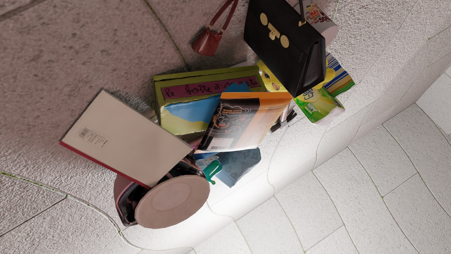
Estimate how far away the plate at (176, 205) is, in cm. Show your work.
Endpoints: (135, 220), (209, 183)
Actual size ~ 19.7 cm
Apparent size = sqrt((209 - 135)**2 + (220 - 183)**2) = 83 px
Focal length ~ 320 px
Distance = focal length * actual size / apparent size = 320 * 19.7 / 83 = 76.0 cm
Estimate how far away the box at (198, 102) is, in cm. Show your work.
Endpoints: (154, 101), (266, 89)
Actual size ~ 23.4 cm
Apparent size = sqrt((266 - 154)**2 + (101 - 89)**2) = 113 px
Distance = focal length * actual size / apparent size = 320 * 23.4 / 113 = 66.3 cm
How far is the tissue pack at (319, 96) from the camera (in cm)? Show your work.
Endpoints: (344, 69), (309, 120)
Actual size ~ 16.2 cm
Apparent size = sqrt((344 - 309)**2 + (120 - 69)**2) = 62 px
Distance = focal length * actual size / apparent size = 320 * 16.2 / 62 = 83.6 cm
